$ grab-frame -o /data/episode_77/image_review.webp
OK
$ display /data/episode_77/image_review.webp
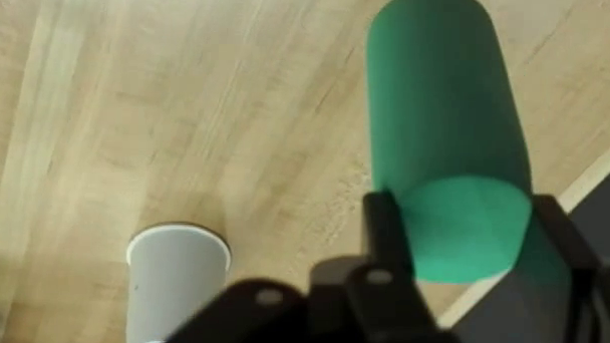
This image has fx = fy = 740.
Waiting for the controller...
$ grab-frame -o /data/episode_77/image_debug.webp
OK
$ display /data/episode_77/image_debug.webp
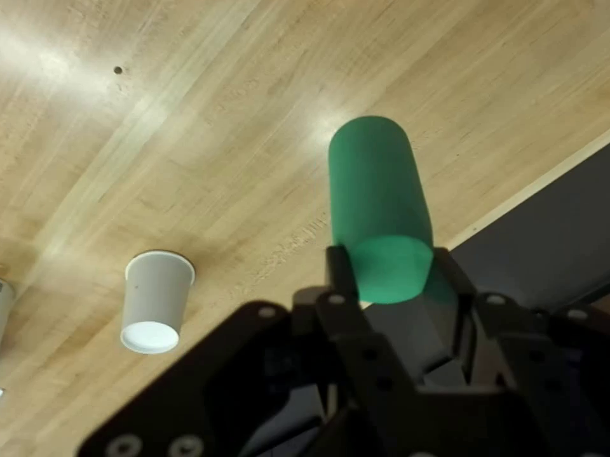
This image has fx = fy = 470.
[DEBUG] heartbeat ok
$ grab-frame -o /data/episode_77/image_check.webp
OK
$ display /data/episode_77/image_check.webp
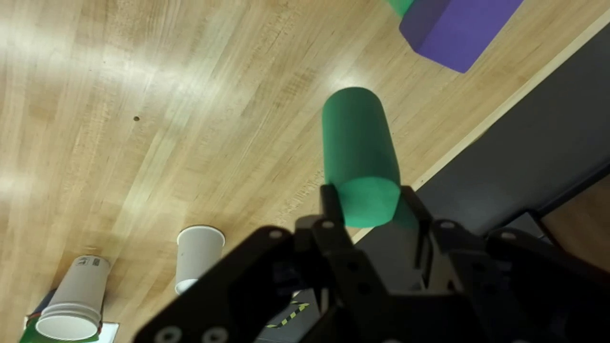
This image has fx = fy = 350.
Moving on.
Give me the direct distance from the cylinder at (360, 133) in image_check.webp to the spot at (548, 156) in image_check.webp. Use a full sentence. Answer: Taking depth into account, the cylinder at (360, 133) in image_check.webp and the spot at (548, 156) in image_check.webp are 217.8 cm apart.
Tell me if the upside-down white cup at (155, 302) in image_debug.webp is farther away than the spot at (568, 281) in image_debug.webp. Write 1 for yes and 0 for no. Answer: 0
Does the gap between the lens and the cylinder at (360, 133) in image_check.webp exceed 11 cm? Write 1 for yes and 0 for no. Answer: 1
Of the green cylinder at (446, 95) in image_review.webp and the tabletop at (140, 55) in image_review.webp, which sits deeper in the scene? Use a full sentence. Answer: Between the tabletop at (140, 55) in image_review.webp and the green cylinder at (446, 95) in image_review.webp, the one that lies farther from the camera is the tabletop.
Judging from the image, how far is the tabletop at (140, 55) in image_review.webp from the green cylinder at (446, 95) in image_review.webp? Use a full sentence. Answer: The distance separating the tabletop at (140, 55) in image_review.webp and the green cylinder at (446, 95) in image_review.webp is roughly 29.9 cm.
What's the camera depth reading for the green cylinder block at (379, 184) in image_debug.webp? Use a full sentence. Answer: The green cylinder block at (379, 184) in image_debug.webp has a depth from the camera of 17.3 cm.
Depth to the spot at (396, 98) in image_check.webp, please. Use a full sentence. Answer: The distance between the lens and the spot at (396, 98) in image_check.webp is 44.5 cm.
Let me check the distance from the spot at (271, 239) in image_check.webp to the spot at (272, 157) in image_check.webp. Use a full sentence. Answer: A string stretched from the spot at (271, 239) in image_check.webp to the spot at (272, 157) in image_check.webp would measure 37.7 cm.
